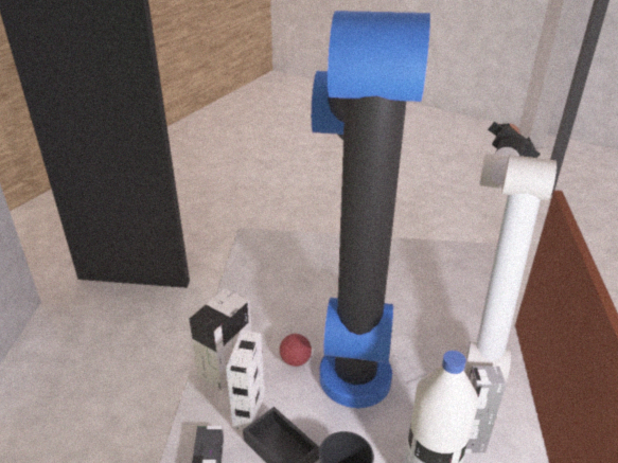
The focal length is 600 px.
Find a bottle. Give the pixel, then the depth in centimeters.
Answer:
[439, 432], 87.3 centimeters

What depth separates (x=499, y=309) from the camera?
99.6 centimetres

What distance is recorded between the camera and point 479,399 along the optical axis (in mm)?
990

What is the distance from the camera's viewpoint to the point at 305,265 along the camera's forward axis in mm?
1499

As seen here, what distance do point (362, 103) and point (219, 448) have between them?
0.639 metres

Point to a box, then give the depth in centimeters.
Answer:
(218, 334), 109.8 centimeters

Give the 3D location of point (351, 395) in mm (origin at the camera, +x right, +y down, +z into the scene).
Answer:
(79, 309, 1130)

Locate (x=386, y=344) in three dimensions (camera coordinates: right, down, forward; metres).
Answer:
(0.136, 0.200, 1.063)

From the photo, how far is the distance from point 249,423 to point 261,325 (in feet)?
0.908

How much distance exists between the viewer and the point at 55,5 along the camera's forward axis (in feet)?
5.950

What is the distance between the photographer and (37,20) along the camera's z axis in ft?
6.057

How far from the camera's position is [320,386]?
3.905 feet

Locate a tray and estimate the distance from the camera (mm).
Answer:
(281,445), 1075 mm

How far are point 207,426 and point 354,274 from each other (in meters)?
0.391

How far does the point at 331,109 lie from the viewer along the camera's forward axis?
998mm

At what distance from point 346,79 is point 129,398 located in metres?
1.602

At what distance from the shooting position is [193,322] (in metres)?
1.108
